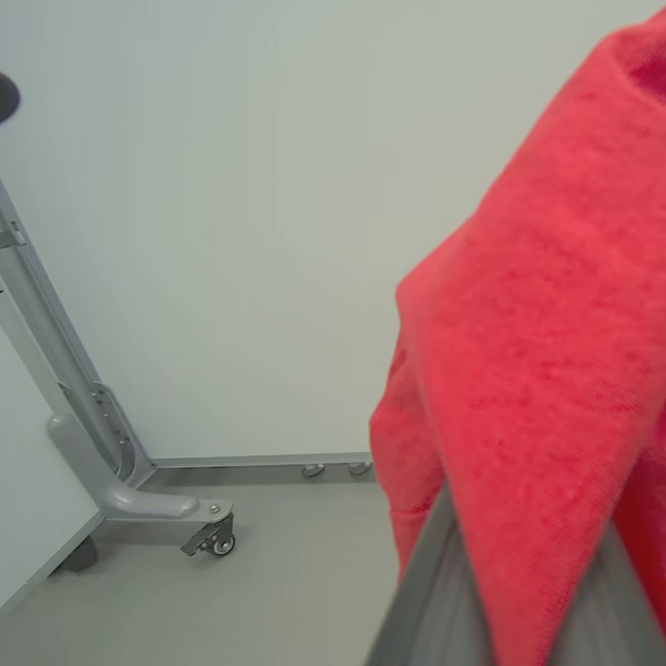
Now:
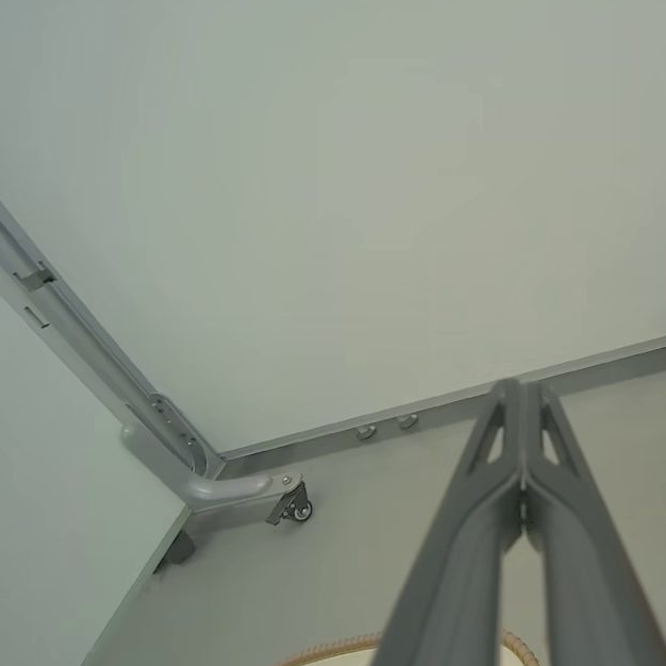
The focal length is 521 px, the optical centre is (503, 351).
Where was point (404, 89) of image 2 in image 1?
[436, 146]
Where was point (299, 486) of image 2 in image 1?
[226, 518]
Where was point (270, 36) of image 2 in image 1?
[313, 62]
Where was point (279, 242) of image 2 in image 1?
[270, 262]
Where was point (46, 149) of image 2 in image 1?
[51, 113]
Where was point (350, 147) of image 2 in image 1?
[368, 188]
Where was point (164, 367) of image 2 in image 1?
[116, 358]
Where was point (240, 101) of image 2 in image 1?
[267, 116]
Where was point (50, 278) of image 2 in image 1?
[19, 242]
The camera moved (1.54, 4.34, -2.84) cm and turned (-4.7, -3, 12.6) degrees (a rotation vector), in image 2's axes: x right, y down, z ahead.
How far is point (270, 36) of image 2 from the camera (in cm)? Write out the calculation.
Match in image 1: (313, 62)
Lens distortion: too large to triangulate
Estimated depth: about 57.6 cm
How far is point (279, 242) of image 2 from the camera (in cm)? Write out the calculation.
Match in image 1: (270, 262)
Lens distortion: small
Corrected for the turn = (270, 262) rotated by (4.7, 3, -12.6) degrees = (281, 270)
Shift in y = 270 - 242 = 28 px
Pixels from centre = 270 - 351 = -81 px
Depth = (focal length * move down - pixels from centre * move ahead) / shift = (521 * 4.34 - (-81) * (-2.84)) / 28 = (2261.14 - 230.04) / 28 = 2031.1 / 28 = 72.5 cm
